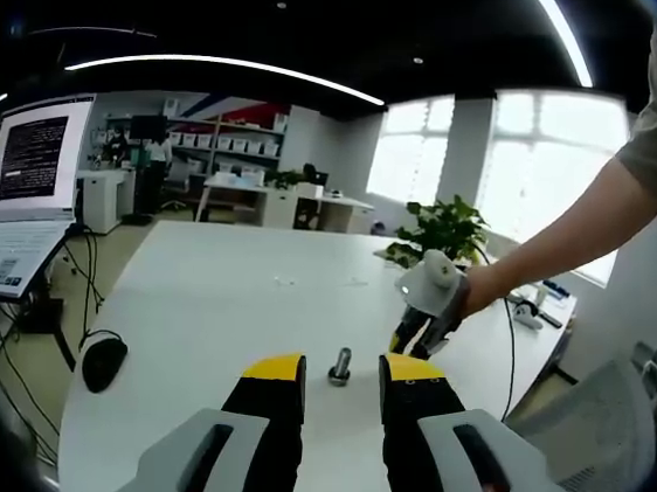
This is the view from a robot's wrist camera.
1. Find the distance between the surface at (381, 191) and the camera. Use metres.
~4.285 m
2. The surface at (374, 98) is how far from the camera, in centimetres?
~396.7 cm
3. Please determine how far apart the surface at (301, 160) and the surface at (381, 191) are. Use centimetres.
~239.4 cm
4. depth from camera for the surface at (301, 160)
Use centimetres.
~569.0 cm
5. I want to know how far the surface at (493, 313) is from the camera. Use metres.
~0.722 m
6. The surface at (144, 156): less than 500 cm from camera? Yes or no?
yes
